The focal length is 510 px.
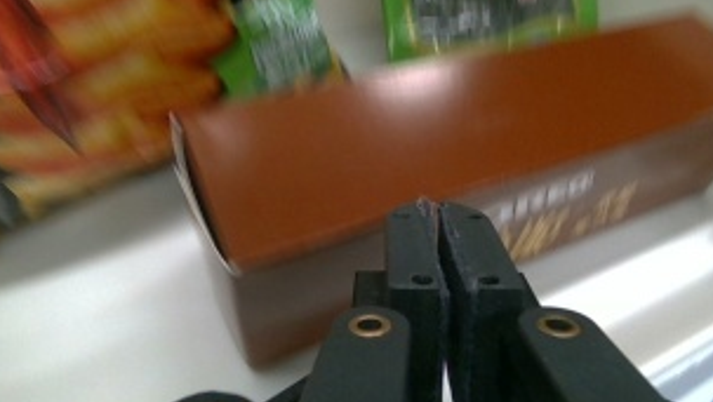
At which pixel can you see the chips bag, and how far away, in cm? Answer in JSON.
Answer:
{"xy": [24, 88], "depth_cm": 12.7}

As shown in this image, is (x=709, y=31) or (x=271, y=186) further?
(x=709, y=31)

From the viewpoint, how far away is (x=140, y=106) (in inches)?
5.60

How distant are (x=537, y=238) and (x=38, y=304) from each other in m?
0.149

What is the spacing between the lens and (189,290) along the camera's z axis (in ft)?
0.515

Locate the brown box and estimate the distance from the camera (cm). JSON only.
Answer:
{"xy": [469, 132], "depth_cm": 12.9}

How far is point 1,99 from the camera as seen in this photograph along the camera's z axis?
0.126m

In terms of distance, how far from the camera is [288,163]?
11.9cm

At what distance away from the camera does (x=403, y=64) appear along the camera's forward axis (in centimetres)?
19.7

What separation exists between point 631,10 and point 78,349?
246 mm

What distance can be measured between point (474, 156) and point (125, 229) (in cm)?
11.5

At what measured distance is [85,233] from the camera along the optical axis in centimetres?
16.7

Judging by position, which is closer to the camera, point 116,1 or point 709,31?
point 116,1

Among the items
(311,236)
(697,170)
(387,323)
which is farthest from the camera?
(697,170)

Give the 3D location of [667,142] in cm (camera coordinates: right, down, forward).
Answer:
(9.1, -1.7, 14.5)

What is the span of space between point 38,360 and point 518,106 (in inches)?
5.79

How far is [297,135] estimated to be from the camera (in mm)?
125

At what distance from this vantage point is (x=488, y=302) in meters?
0.073

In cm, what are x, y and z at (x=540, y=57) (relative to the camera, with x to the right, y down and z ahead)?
(5.5, -4.3, 15.2)
